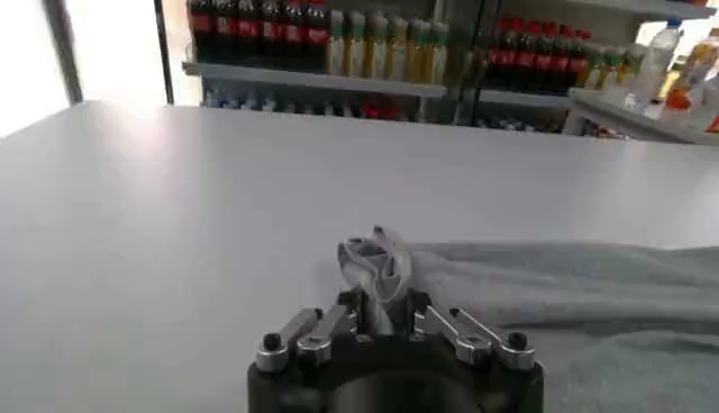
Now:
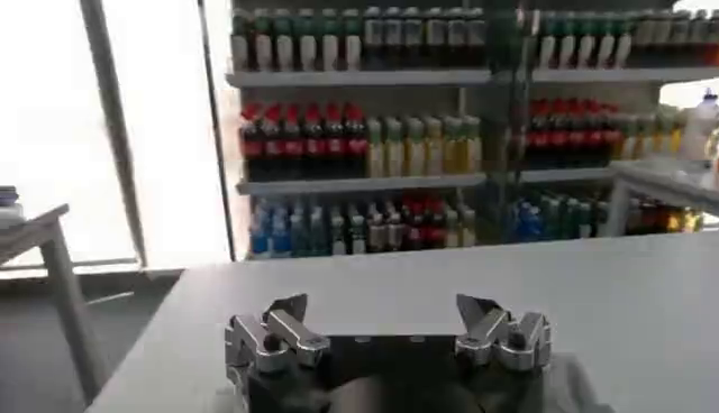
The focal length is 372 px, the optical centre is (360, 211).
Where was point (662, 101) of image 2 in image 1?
[638, 41]
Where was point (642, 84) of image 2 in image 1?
[621, 19]
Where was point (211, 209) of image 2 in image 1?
[163, 98]
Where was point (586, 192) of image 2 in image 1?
[544, 122]
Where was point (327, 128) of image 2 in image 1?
[285, 12]
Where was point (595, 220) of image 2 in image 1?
hidden
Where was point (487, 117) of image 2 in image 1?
[459, 27]
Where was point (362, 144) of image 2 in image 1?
[322, 35]
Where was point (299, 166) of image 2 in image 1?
[252, 51]
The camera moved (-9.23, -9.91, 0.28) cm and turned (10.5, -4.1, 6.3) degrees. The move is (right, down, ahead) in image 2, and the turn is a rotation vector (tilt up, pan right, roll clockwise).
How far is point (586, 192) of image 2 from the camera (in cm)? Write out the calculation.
Match in image 1: (544, 122)
Lens distortion: small
With the camera's turn undone = (544, 122) rotated by (-10.5, 4.1, -6.3) degrees = (564, 169)
Shift in y = 169 − 192 = -23 px
Pixels from centre = 169 − 211 = -42 px
Depth = (focal length × move down − pixels from centre × move ahead) / shift = (372 × (-9.91) − (-42) × 0.28) / (-23) = (-3686.52 − (-11.76)) / (-23) = -3674.76 / (-23) = 159.8 cm
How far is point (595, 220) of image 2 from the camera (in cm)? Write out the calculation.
Match in image 1: hidden, so can't triangulate
Depth ≈ 147.2 cm
